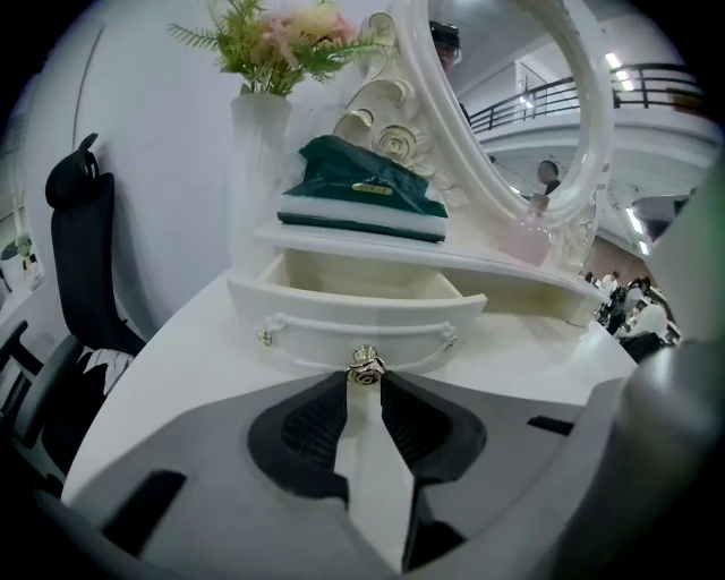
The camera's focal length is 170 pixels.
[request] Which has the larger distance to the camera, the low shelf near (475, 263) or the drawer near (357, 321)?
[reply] The low shelf
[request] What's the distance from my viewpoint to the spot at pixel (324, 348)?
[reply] 4.5 inches
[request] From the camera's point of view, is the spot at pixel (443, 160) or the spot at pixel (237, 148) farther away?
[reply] The spot at pixel (443, 160)
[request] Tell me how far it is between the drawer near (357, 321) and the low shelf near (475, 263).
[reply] 4.8 inches
